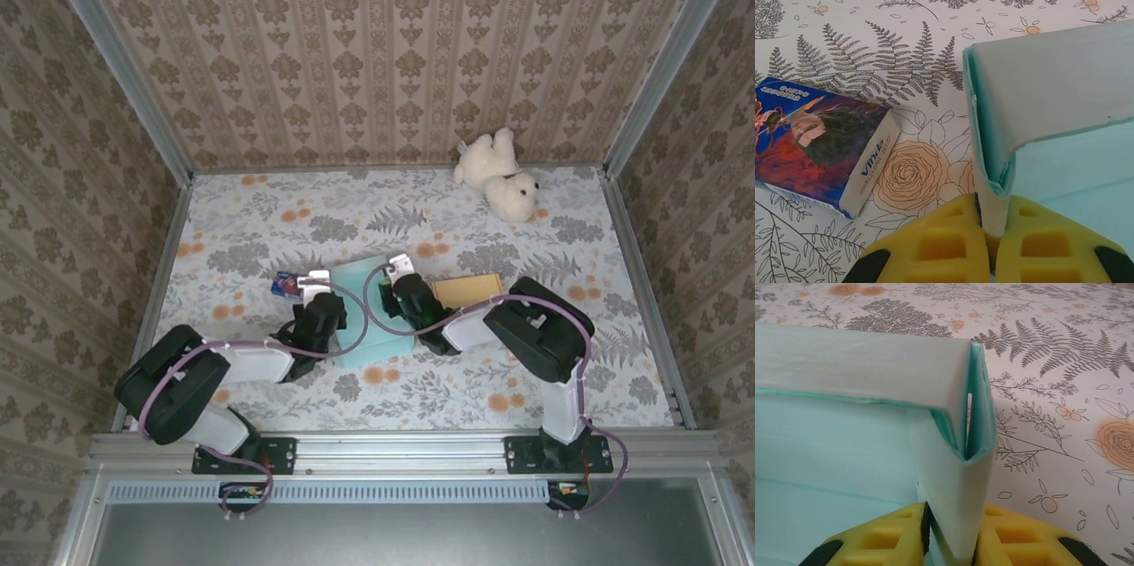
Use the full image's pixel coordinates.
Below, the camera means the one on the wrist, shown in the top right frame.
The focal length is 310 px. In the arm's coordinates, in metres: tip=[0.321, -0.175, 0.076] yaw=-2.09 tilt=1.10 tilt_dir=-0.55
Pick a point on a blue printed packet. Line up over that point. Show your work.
Blue printed packet: pixel (806, 146)
Going straight down, the gripper lands at: (992, 213)
Gap right in the image: about -0.083 m
Gap up in the image: about 0.040 m
Image right, in the arm's axes = (cos(yaw), sin(yaw)) = (cos(-2.09), sin(-2.09)) = (-0.496, -0.868)
Image up, in the arm's axes = (-sin(yaw), cos(yaw)) = (0.868, -0.496)
Move = gap right * image right + gap up * image up = -0.083 * (-0.496, -0.868) + 0.040 * (0.868, -0.496) = (0.076, 0.052) m
Target = tip + move = (0.321, -0.175) + (0.076, 0.052) = (0.397, -0.123) m
Length of the move = sqrt(0.076^2 + 0.052^2) = 0.092 m
Lined up before the move (within 0.02 m)? 0.092 >= 0.02, so no
